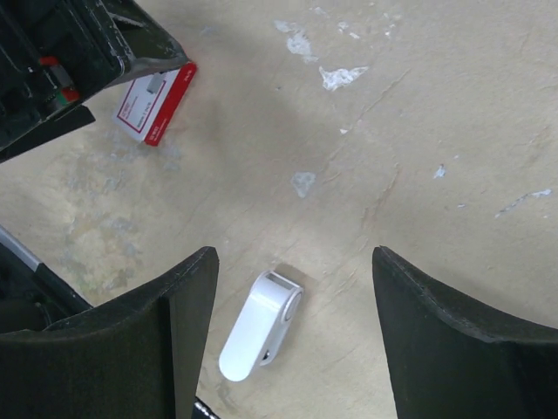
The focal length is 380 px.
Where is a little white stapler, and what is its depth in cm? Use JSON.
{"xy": [262, 326], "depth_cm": 22.4}
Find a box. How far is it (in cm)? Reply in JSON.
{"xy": [154, 106], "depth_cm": 27.0}
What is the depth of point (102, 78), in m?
0.159
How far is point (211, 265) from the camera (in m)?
0.139
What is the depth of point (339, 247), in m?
0.243
